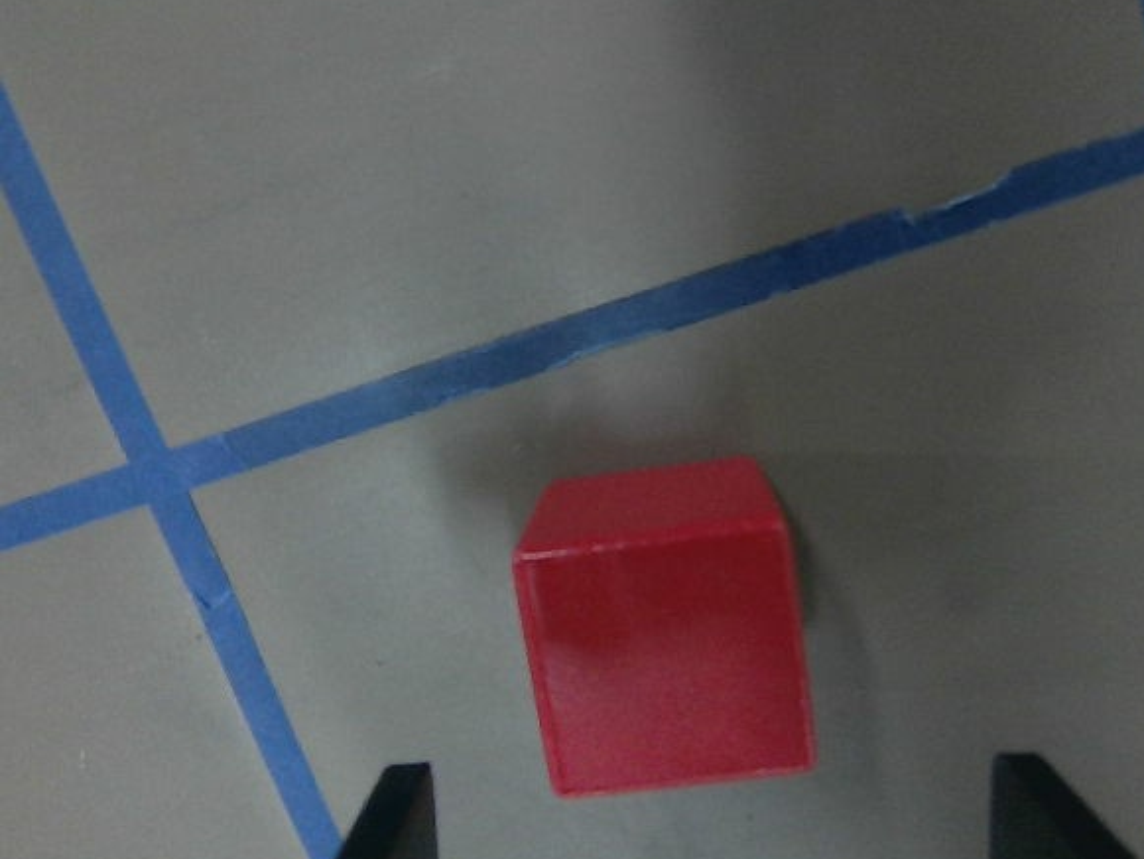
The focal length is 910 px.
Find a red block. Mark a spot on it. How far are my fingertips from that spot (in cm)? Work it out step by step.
Where the fingertips would meet: pixel (706, 778), depth ≈ 16.0 cm
Red block: pixel (654, 574), depth ≈ 15.9 cm
Forward = object depth − fingertip depth = 15.9 − 16.0 = -0.1 cm
Right of the fingertips ≈ -0.9 cm
Down from the fingertips ≈ -3.6 cm
Total distance = √(forward² + right² + down²) = √((-0.1)² + (-0.9)² + (-3.6)²) = 3.7 cm
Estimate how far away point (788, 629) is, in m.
0.160
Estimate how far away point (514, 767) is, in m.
0.221
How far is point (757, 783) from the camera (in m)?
0.220
